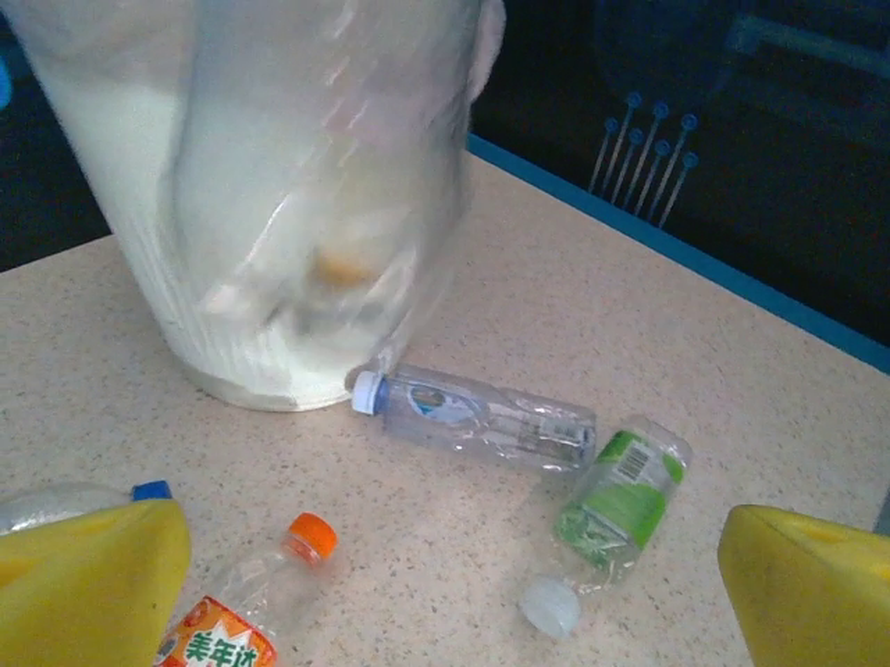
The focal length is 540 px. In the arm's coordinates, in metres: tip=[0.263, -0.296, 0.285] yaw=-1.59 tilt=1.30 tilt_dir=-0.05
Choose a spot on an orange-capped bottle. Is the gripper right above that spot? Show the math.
Orange-capped bottle: pixel (239, 626)
Going straight down, the gripper lands: below the picture
Error right in the picture ≈ -0.084 m
Error up in the picture ≈ 0.052 m
Picture right, in the arm's axes = (cos(yaw), sin(yaw)) = (cos(-1.59), sin(-1.59)) = (-0.019, -1.000)
Picture up, in the arm's axes = (-sin(yaw), cos(yaw)) = (1.000, -0.019)
Move = error right · picture right + error up · picture up = -0.084 · (-0.019, -1.000) + 0.052 · (1.000, -0.019) = (0.054, 0.083) m
New position = tip + move = (0.263, -0.296) + (0.054, 0.083) = (0.317, -0.213) m
Distance to move = √(0.054² + 0.083²) = 0.099 m
Lined up (within 0.02 m)? 0.099 ≥ 0.02, so no
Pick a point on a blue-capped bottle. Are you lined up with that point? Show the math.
Blue-capped bottle: pixel (442, 410)
Going straight down, the gripper lands: below the picture
Error right in the picture ≈ 0.017 m
Error up in the picture ≈ 0.204 m
Picture right, in the arm's axes = (cos(yaw), sin(yaw)) = (cos(-1.59), sin(-1.59)) = (-0.019, -1.000)
Picture up, in the arm's axes = (-sin(yaw), cos(yaw)) = (1.000, -0.019)
Move = error right · picture right + error up · picture up = 0.017 · (-0.019, -1.000) + 0.204 · (1.000, -0.019) = (0.204, -0.021) m
New position = tip + move = (0.263, -0.296) + (0.204, -0.021) = (0.467, -0.317) m
Distance to move = √(0.204² + (-0.021)²) = 0.205 m
Lined up (within 0.02 m)? 0.205 ≥ 0.02, so no
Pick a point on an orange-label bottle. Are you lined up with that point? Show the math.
Orange-label bottle: pixel (212, 638)
Going straight down, the gripper lands: below the picture
Error right in the picture ≈ -0.095 m
Error up in the picture ≈ 0.045 m
Picture right, in the arm's axes = (cos(yaw), sin(yaw)) = (cos(-1.59), sin(-1.59)) = (-0.019, -1.000)
Picture up, in the arm's axes = (-sin(yaw), cos(yaw)) = (1.000, -0.019)
Move = error right · picture right + error up · picture up = -0.095 · (-0.019, -1.000) + 0.045 · (1.000, -0.019) = (0.047, 0.094) m
New position = tip + move = (0.263, -0.296) + (0.047, 0.094) = (0.310, -0.202) m
Distance to move = √(0.047² + 0.094²) = 0.105 m
Lined up (within 0.02 m)? 0.105 ≥ 0.02, so no
